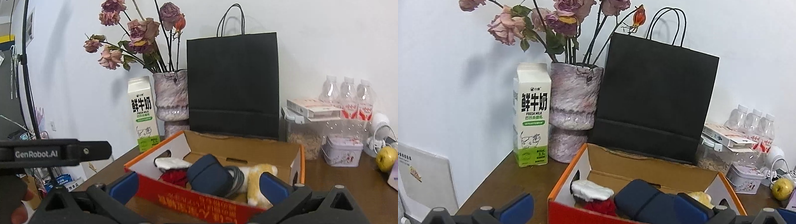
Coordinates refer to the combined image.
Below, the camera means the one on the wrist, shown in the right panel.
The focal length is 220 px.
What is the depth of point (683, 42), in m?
0.525
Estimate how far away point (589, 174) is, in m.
0.505
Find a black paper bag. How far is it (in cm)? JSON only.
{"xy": [652, 101], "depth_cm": 48.0}
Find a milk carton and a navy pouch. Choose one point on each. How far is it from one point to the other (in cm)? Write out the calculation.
Milk carton: at (532, 115), depth ≈ 45.3 cm
Navy pouch: at (644, 203), depth ≈ 34.5 cm
Gap across the image ≈ 26.9 cm
Depth gap = 45.3 − 34.5 = 10.8 cm
Straight-line distance = √(gap across the image² + depth gap²) = √(26.9² + 10.8²) = 29.0 cm
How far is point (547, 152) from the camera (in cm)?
55.0
